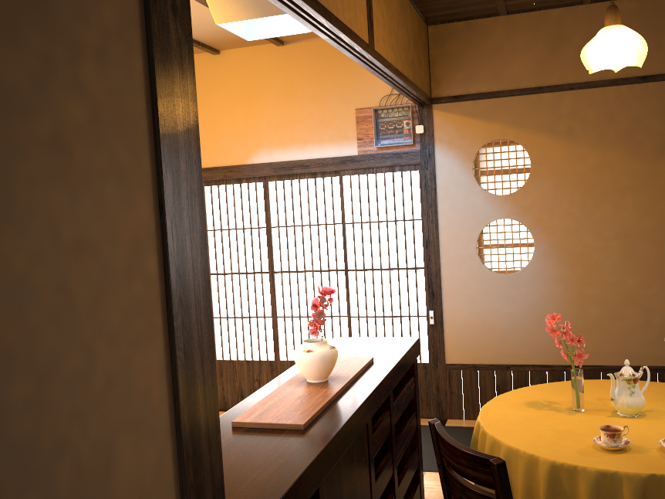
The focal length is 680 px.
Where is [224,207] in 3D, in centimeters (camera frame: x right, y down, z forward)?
(-130, -51, 822)

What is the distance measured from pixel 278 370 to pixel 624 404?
329cm

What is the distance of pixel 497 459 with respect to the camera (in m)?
1.98

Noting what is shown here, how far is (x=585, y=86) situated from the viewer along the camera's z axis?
4880 mm

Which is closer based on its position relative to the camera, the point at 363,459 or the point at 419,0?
the point at 363,459

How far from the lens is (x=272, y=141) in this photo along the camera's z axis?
5617mm

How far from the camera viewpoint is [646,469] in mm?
2490

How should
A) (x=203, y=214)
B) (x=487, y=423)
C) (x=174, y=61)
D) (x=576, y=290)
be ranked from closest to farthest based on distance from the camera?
(x=174, y=61) → (x=203, y=214) → (x=487, y=423) → (x=576, y=290)

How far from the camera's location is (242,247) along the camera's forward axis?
8.11 m

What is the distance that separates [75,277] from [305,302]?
21.6ft

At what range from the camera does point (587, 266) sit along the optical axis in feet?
16.3

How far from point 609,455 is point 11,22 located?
8.20 feet

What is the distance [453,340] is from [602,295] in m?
1.14

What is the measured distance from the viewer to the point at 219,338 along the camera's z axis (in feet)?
27.2

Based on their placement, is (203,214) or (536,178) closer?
(203,214)

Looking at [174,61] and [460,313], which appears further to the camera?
[460,313]

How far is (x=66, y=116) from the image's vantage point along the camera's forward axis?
3.95 feet

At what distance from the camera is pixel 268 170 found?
5.64m

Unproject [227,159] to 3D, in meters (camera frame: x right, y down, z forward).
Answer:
(-0.89, -0.76, 5.75)

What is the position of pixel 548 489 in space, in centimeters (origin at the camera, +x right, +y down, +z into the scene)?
(83, 92, 262)

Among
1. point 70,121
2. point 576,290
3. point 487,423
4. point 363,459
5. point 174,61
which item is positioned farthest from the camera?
point 576,290

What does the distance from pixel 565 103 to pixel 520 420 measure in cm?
271

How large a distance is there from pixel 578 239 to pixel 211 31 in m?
3.11
